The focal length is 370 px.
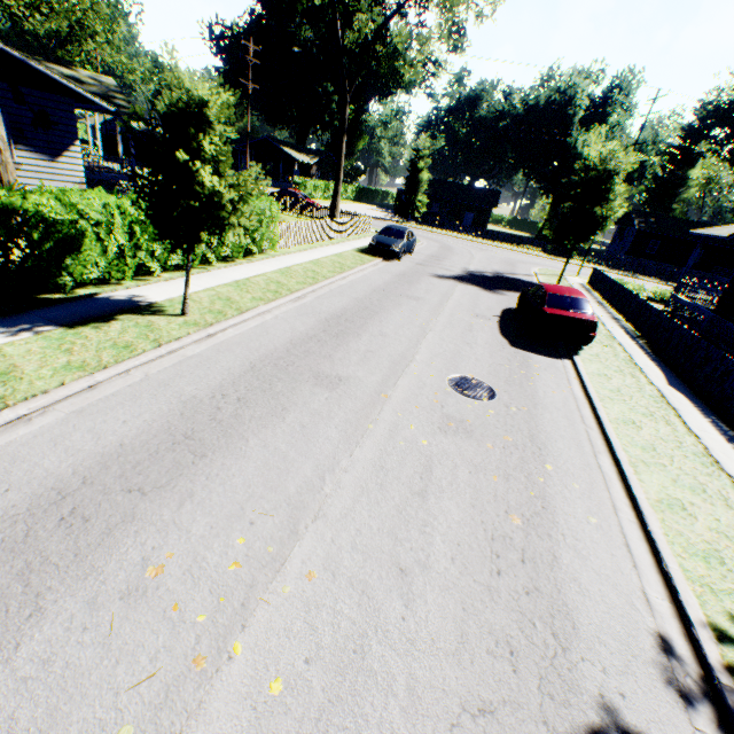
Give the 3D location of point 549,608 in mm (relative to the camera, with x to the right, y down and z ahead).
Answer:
(2027, 2675, 4066)

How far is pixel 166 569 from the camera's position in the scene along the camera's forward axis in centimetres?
369

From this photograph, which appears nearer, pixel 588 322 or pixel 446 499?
pixel 446 499

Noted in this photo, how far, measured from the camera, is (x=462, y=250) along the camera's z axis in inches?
1198

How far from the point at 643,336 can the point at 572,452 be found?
11.6 metres

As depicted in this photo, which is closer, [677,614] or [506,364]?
[677,614]

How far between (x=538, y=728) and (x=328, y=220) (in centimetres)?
2233

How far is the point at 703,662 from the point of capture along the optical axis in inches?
150

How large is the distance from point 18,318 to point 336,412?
22.1ft

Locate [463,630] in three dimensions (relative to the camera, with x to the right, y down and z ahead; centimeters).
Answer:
(97, 265, 369)

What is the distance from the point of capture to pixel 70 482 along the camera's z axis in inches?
173

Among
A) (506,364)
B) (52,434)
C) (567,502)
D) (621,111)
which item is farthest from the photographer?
(621,111)

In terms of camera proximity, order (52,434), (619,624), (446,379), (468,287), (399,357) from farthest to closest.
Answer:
(468,287), (399,357), (446,379), (52,434), (619,624)

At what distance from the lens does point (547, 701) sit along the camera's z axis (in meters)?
3.29

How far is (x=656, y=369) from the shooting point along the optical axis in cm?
1178

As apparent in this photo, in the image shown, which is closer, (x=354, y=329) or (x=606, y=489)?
(x=606, y=489)

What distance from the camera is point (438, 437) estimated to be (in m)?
6.52

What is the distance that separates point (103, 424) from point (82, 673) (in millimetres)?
3313

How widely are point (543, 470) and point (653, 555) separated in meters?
1.73

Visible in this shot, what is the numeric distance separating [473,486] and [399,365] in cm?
387

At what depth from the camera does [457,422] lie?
7062mm

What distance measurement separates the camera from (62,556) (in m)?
3.62

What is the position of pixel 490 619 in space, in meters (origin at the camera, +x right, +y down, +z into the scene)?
(1.29, 2.64, 3.83)
